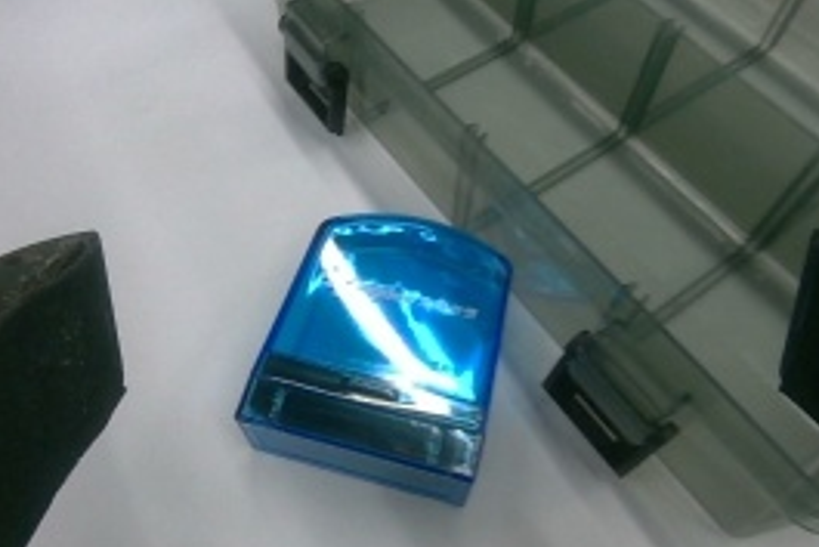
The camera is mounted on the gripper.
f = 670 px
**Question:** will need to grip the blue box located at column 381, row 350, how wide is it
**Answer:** 1.9 inches

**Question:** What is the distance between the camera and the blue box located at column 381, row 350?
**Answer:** 5.7 inches

